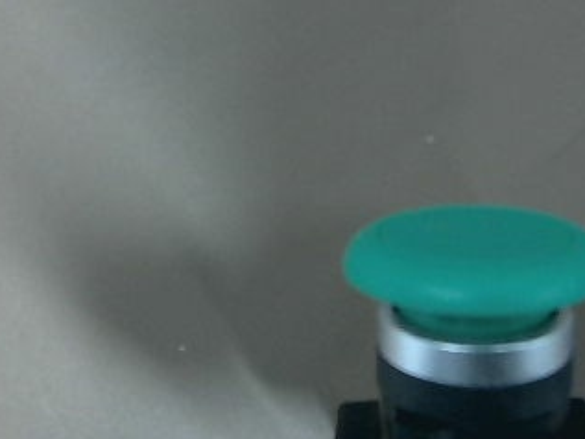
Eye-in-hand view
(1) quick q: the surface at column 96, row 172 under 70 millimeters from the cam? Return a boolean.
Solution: false
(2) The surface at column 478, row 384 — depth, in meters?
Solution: 0.124 meters
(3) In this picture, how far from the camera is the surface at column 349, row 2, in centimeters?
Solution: 14.8 centimeters
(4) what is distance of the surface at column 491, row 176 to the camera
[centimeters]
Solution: 15.3 centimeters
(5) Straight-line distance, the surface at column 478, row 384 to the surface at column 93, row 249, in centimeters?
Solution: 7.8 centimeters
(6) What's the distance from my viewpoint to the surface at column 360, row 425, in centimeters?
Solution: 15.0 centimeters
